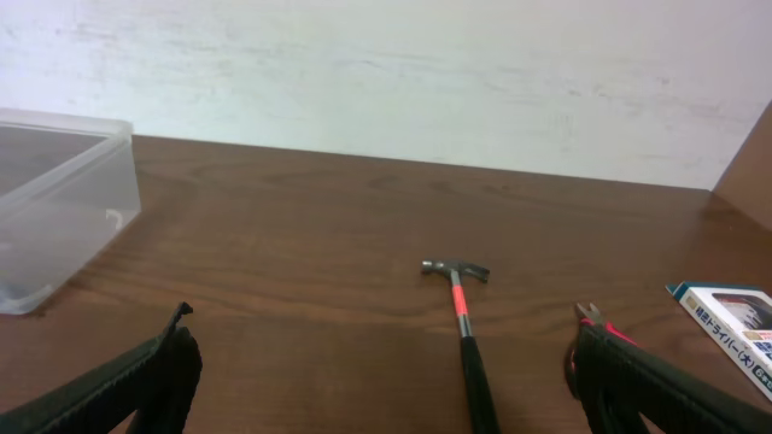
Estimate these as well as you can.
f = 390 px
To slip past the container at (68, 175) without contact, should the gripper travel along the right or left part of the frame?
(1) right
(2) left
(1)
To tow the container at (68, 175) further from the centre of the photo, which side of it should the rope be tied to, left or right?
(1) left
(2) right
(1)
